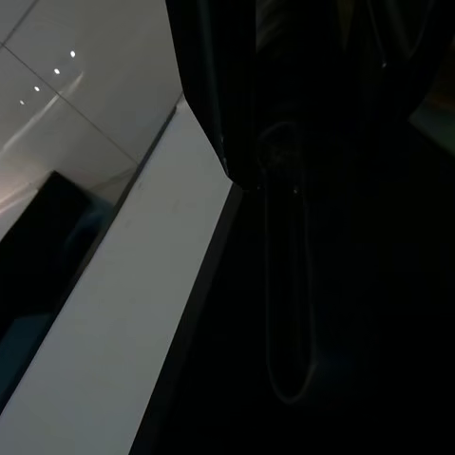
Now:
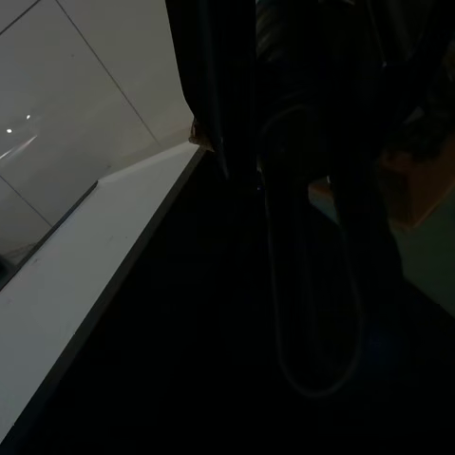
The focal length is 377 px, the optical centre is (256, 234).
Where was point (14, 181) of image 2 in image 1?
[91, 115]
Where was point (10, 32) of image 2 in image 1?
out of view
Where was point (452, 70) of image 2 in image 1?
out of view
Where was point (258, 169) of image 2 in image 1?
on the gripper
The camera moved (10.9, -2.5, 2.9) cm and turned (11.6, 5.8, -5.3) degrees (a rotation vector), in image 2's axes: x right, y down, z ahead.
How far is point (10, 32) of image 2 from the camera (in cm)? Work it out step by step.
In image 1: out of view, so can't triangulate
Depth ~ 73.7 cm
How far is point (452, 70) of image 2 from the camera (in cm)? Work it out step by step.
In image 1: out of view, so can't triangulate
Depth ~ 56.9 cm
